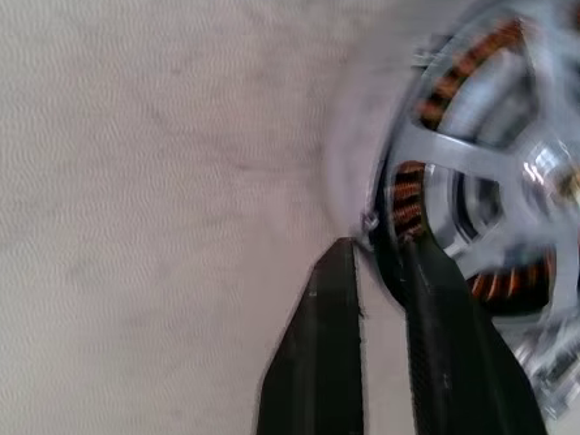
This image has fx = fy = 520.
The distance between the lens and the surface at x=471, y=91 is nine centimetres.
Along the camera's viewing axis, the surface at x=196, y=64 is ten centimetres out.
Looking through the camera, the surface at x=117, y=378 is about thirteen centimetres away.
